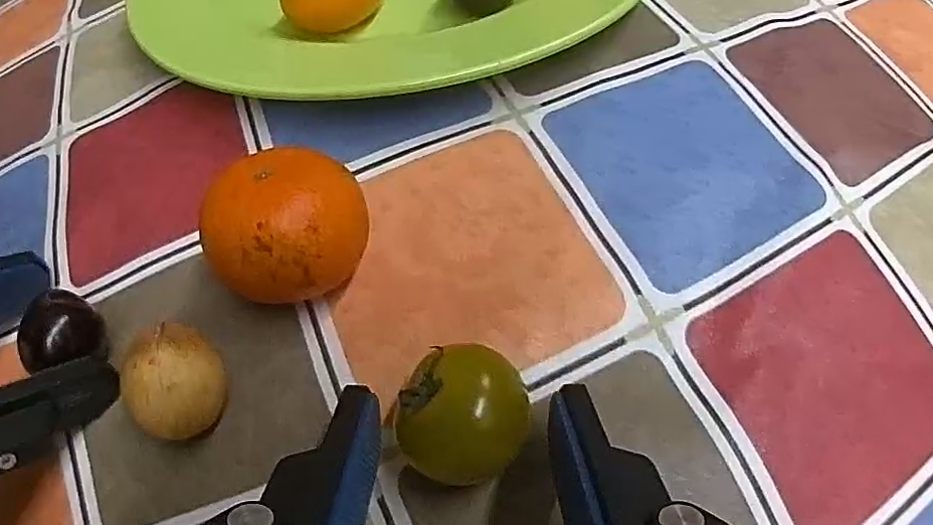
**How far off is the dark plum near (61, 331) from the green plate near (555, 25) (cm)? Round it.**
16

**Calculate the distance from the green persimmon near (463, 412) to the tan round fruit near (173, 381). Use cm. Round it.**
6

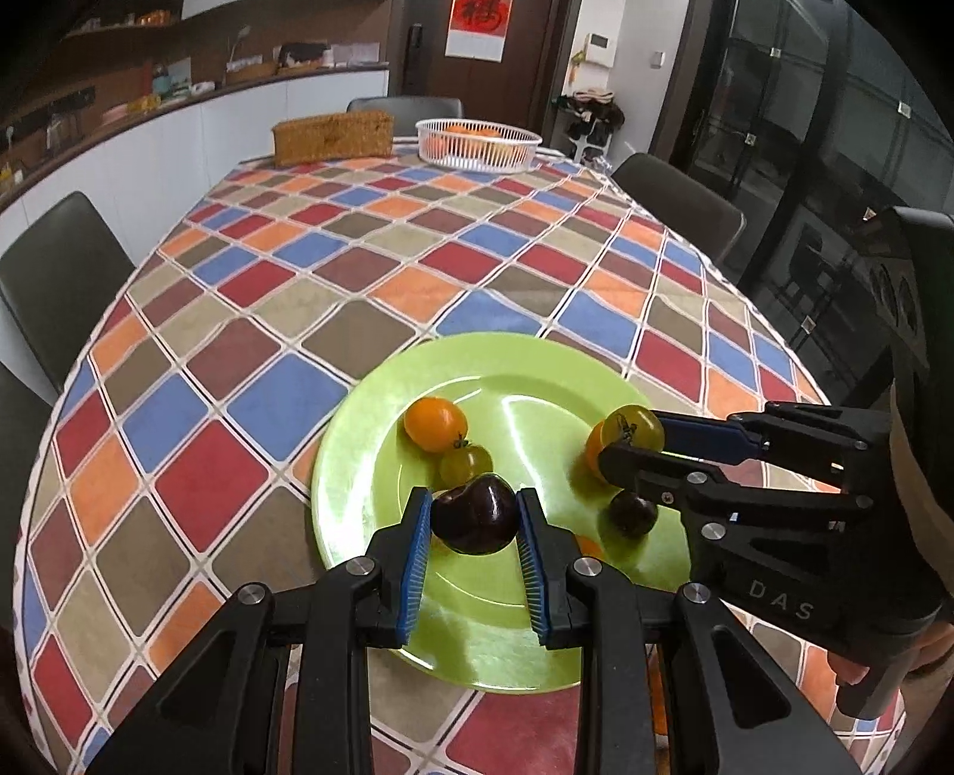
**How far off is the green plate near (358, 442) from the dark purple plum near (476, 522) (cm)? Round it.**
11

